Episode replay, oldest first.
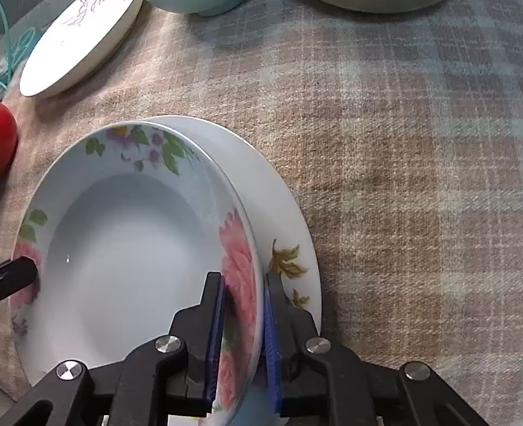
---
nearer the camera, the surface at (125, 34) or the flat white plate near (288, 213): the flat white plate near (288, 213)
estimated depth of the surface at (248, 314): 10.6 cm
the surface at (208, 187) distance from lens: 12.9 cm
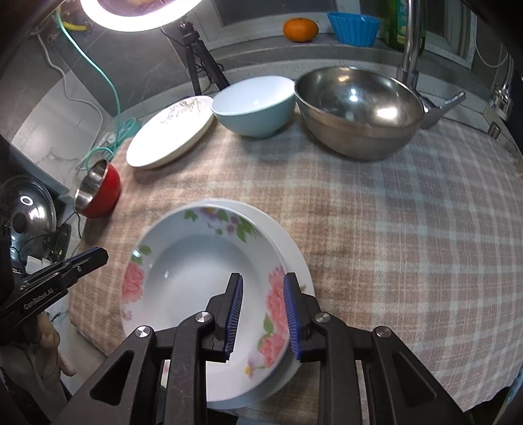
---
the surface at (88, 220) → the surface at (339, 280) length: 45.3 cm
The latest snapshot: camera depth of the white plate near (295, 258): 15.7 cm
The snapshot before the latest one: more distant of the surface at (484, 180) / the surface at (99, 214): the surface at (99, 214)
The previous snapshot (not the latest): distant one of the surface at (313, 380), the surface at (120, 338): the surface at (120, 338)
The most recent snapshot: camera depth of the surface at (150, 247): 18.7 cm
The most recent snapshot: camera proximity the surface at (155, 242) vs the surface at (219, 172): the surface at (155, 242)
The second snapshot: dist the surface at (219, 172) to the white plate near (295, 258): 14.8 cm
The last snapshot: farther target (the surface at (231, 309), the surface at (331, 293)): the surface at (331, 293)
